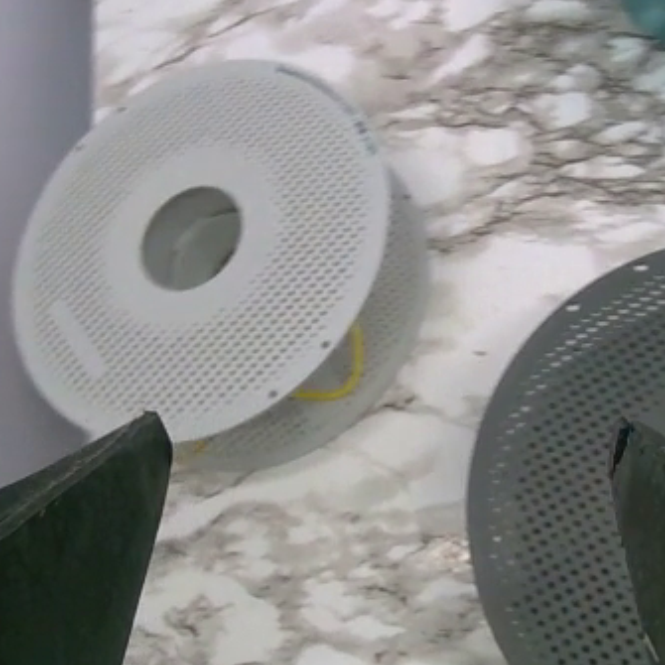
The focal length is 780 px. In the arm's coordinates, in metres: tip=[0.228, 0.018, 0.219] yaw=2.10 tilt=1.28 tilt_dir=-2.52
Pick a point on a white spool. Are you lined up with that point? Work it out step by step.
White spool: at (207, 270)
Where the gripper would land if lowered straight down: (518, 539)
Error right in the image ≈ -0.148 m
Error up in the image ≈ 0.135 m
Image right, in the arm's axes = (cos(yaw), sin(yaw)) = (cos(2.10), sin(2.10)) = (-0.505, 0.863)
Image up, in the arm's axes = (-sin(yaw), cos(yaw)) = (-0.863, -0.505)
Move = error right · image right + error up · image up = -0.148 · (-0.505, 0.863) + 0.135 · (-0.863, -0.505) = (-0.042, -0.196) m
Goal = tip + move = (0.228, 0.018) + (-0.042, -0.196) = (0.186, -0.178) m
Length of the move = √((-0.042)² + (-0.196)²) = 0.200 m
Lined up (within 0.02 m)? 0.200 ≥ 0.02, so no
